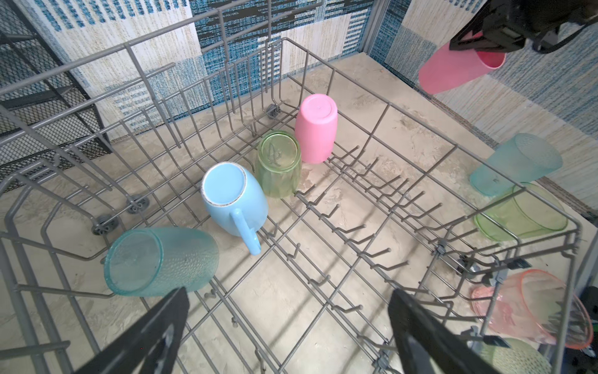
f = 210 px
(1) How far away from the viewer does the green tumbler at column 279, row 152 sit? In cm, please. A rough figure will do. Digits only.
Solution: 30
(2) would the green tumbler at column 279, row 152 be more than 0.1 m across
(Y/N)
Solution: N
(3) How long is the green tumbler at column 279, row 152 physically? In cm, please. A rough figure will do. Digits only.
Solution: 10
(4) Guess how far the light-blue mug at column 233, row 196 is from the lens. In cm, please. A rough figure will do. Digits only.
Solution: 25
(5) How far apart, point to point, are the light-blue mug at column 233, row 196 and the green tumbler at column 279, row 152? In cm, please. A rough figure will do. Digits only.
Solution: 9
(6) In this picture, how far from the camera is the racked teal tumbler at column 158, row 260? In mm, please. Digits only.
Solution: 200
